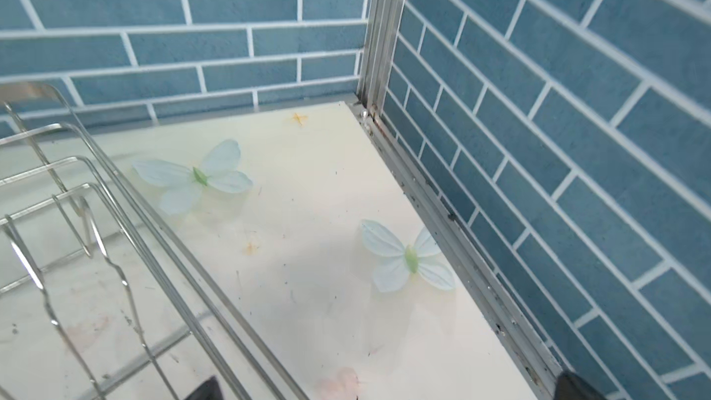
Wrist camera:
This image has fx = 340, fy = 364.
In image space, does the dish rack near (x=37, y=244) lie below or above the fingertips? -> Above
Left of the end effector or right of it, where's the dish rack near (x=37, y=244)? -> Left
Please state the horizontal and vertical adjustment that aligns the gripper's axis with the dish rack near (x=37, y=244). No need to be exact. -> Left 29 centimeters and down 7 centimeters
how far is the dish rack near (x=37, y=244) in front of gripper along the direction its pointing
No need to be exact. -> 18 centimeters
